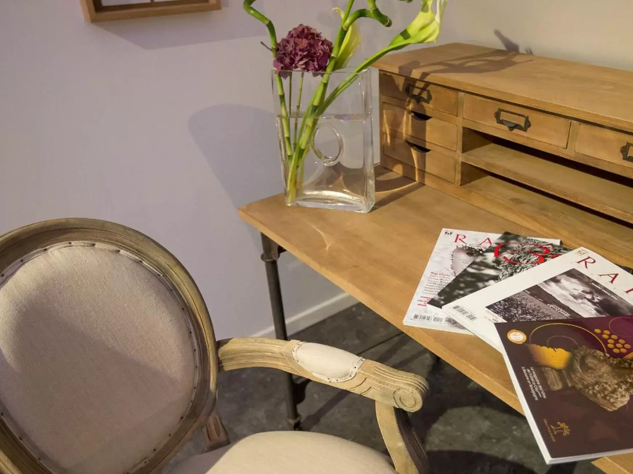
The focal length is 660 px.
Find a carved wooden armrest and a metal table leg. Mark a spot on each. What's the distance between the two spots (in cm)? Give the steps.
Carved wooden armrest: at (352, 380), depth ≈ 97.2 cm
Metal table leg: at (280, 323), depth ≈ 142.0 cm
Difference across the image ≈ 18.0 cm
Depth difference = 142.0 − 97.2 = 44.8 cm
Total distance = √(difference across the image² + depth difference²) = √(18.0² + 44.8²) = 48.3 cm
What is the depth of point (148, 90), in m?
1.42
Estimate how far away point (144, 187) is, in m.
1.52
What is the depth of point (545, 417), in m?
0.78
